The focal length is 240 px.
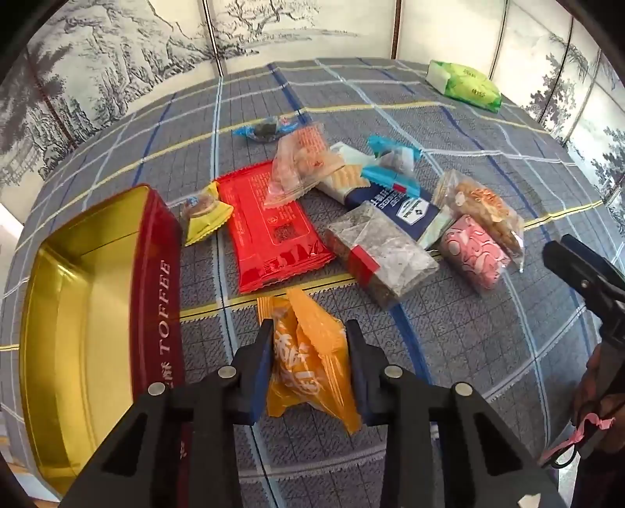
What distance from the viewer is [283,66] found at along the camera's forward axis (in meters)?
0.37

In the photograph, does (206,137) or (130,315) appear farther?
(206,137)

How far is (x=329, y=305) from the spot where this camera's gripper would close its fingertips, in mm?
21

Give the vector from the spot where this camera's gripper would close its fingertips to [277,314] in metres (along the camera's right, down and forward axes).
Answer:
(-0.016, -0.011, -0.017)

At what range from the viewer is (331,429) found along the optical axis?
0.367 feet

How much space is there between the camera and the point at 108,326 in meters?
0.14

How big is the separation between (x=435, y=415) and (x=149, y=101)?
78.2 centimetres

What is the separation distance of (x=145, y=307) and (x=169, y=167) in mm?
188

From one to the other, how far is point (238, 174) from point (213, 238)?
0.199ft

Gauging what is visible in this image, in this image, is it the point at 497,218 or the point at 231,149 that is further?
the point at 231,149

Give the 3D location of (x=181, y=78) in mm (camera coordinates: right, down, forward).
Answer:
(-342, -492, 418)

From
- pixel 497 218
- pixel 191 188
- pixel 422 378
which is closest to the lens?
pixel 422 378

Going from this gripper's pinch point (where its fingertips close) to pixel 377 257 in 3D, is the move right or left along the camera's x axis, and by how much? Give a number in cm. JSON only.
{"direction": "right", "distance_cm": 3.7}

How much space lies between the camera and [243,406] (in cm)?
6.5

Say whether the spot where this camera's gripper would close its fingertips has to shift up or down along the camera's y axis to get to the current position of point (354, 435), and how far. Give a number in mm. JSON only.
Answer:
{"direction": "down", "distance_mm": 60}

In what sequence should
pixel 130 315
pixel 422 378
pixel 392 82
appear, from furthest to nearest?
pixel 392 82 > pixel 422 378 > pixel 130 315

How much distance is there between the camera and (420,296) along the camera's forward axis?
0.15 m

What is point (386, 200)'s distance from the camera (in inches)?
6.33

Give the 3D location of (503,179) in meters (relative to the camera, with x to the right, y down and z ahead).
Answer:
(0.223, -0.100, 0.199)

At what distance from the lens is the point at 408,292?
0.398ft

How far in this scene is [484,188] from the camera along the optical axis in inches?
6.22

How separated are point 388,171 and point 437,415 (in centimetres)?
14.6

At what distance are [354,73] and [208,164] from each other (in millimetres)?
337

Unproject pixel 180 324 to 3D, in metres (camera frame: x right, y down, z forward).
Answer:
(-0.088, 0.039, 0.141)

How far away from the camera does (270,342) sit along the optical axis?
0.332 ft

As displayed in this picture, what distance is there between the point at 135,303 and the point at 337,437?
0.13 meters
